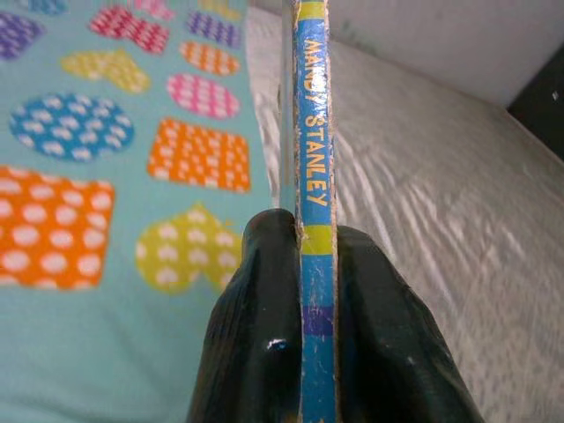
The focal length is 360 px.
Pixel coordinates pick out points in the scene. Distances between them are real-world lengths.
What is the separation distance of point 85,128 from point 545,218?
97.6 cm

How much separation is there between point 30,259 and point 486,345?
515 millimetres

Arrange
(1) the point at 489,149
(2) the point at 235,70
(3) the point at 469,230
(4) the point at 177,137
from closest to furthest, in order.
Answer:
1. (4) the point at 177,137
2. (3) the point at 469,230
3. (2) the point at 235,70
4. (1) the point at 489,149

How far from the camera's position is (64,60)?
0.53m

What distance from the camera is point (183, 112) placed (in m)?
0.56

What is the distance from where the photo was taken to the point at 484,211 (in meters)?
0.75

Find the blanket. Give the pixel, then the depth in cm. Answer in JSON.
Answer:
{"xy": [105, 159], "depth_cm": 42.2}

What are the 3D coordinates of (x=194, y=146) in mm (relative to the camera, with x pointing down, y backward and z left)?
(-91, -508, 132)

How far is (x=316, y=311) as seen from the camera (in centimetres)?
6.7

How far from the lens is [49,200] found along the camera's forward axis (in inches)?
13.92

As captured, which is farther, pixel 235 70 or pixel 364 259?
pixel 235 70

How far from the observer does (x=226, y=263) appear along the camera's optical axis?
382mm

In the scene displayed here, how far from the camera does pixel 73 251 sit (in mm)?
324

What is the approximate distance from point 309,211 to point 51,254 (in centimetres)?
32.3

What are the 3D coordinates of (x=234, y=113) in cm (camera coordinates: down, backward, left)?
(-16.9, -62.2, 9.1)

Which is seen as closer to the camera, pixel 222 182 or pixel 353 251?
pixel 353 251

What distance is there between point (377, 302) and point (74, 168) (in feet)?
1.38

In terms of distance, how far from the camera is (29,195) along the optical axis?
0.35m
